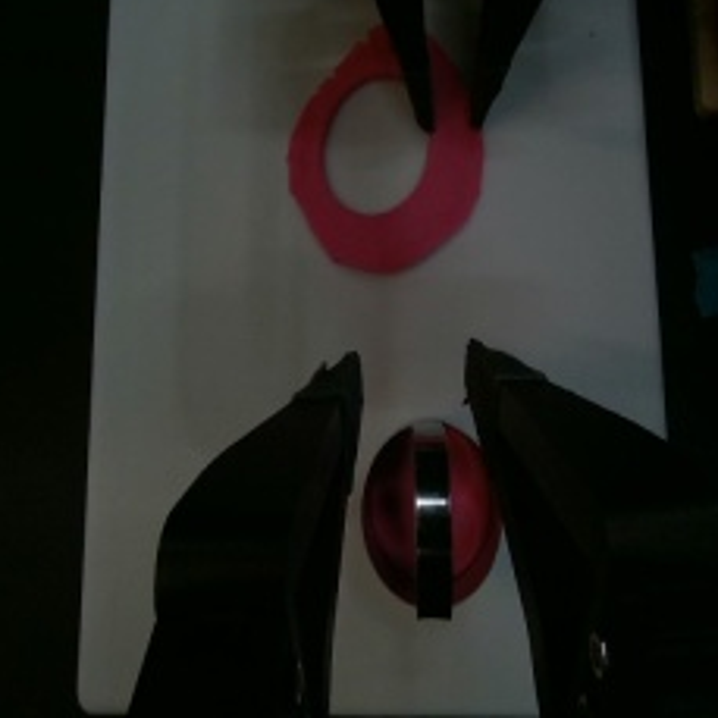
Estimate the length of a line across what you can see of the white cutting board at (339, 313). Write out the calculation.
Actual span ≈ 25.1 cm
Opposite edges: (99, 310), (657, 317)
Span in the image = √((657 - 99)² + (317 - 310)²) = 558 px
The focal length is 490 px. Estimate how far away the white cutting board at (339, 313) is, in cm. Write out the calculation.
Depth = focal length × actual span / span in the image = 490 × 25.1 / 558 = 22.0 cm
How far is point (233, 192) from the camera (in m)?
0.23
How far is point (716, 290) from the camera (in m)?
0.21
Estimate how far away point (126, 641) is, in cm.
20.7
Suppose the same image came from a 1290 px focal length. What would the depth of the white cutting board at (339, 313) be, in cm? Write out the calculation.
Depth = focal length × actual span / span in the image = 1290 × 25.1 / 558 = 58.0 cm
